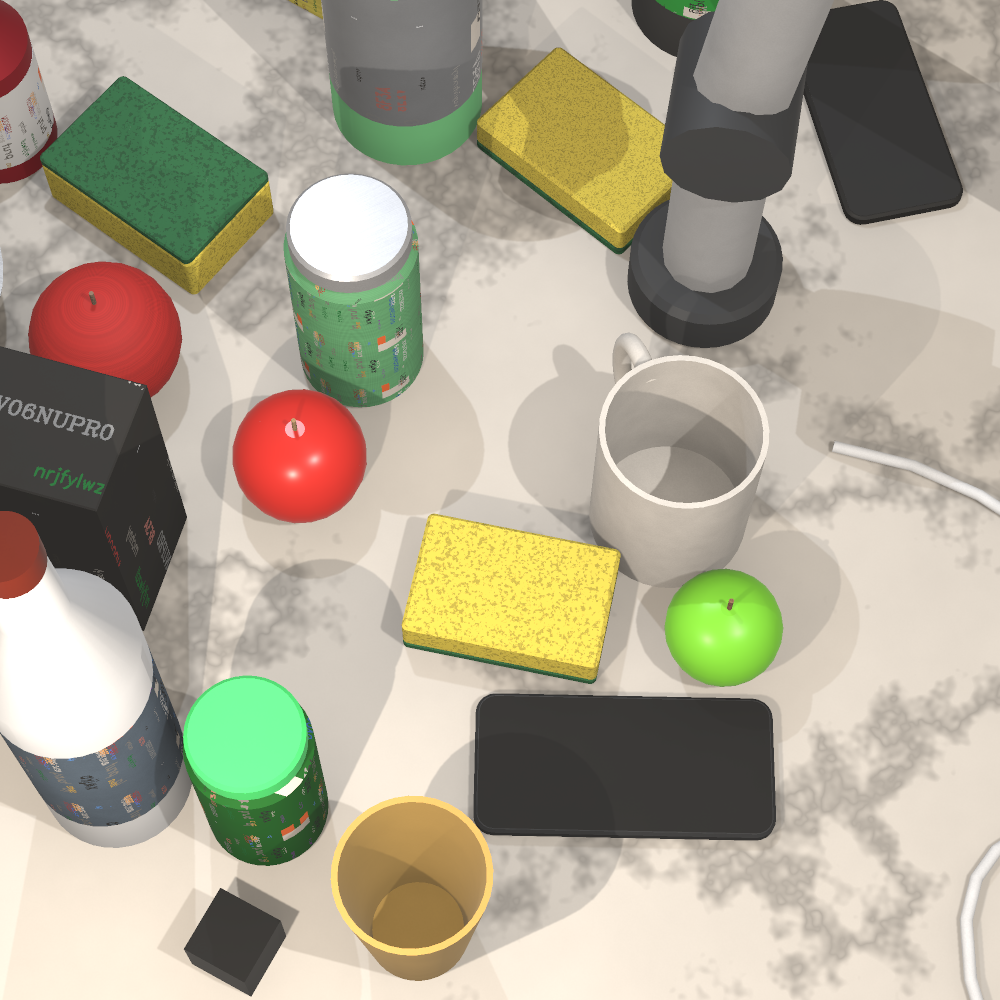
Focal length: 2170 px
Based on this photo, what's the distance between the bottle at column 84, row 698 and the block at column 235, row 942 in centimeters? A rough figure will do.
About 19cm.
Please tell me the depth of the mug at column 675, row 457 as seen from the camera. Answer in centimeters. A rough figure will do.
About 118cm.
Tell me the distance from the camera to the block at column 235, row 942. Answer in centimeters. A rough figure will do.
About 104cm.
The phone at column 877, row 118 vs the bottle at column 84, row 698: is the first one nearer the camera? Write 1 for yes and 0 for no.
0
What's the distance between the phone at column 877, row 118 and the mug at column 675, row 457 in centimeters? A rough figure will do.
About 25cm.
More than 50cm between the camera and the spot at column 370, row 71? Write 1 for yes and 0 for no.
1
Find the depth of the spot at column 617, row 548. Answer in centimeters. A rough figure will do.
About 114cm.
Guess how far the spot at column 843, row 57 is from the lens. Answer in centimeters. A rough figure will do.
About 129cm.
